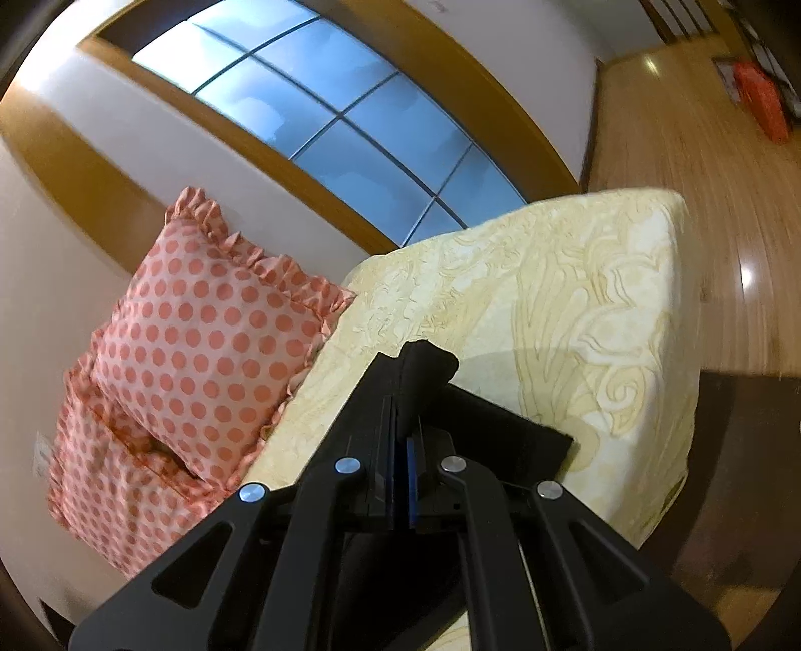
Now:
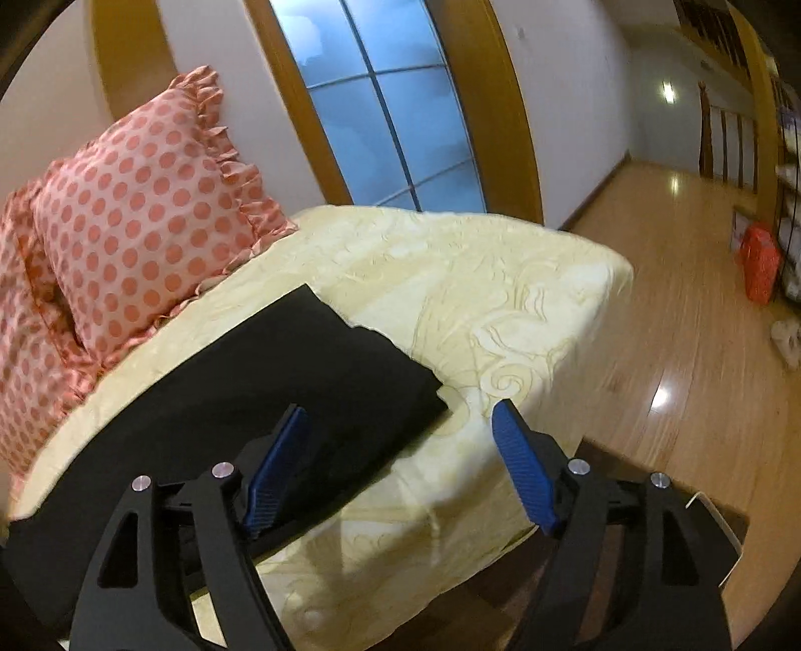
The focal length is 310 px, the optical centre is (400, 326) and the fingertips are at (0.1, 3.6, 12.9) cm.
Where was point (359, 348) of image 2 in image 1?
[483, 416]
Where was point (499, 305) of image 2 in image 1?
[584, 306]
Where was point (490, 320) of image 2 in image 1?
[582, 328]
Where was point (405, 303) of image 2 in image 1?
[494, 340]
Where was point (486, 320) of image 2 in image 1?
[579, 329]
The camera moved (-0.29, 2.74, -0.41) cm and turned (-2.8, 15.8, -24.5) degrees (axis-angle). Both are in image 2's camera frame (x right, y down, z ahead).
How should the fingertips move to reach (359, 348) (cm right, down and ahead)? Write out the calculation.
In image 1: (483, 416)
Lens distortion: too large to triangulate
Depth ~ 16.4 cm
Right of the camera = (x - centre x) * depth / focal length = (359 - 400) * 16.4 / 310 = -2.2 cm
Down from the camera = (y - centre y) * depth / focal length = (348 - 326) * 16.4 / 310 = 1.2 cm
From the fingertips = (right, down, depth) - fingertips = (-2.2, 1.2, 16.4) - (0.1, 3.6, 12.9) = (-2.3, -2.4, 3.5) cm
Is that point where the fingertips would close? no
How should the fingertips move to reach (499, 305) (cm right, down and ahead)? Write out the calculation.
In image 1: (584, 306)
Lens distortion: too large to triangulate
Depth ~ 17.1 cm
Right of the camera ~ 5.7 cm
Down from the camera ~ -1.2 cm
From the fingertips = (right, down, depth) - fingertips = (5.7, -1.2, 17.1) - (0.1, 3.6, 12.9) = (5.6, -4.8, 4.2) cm
Is that point where the fingertips would close? no
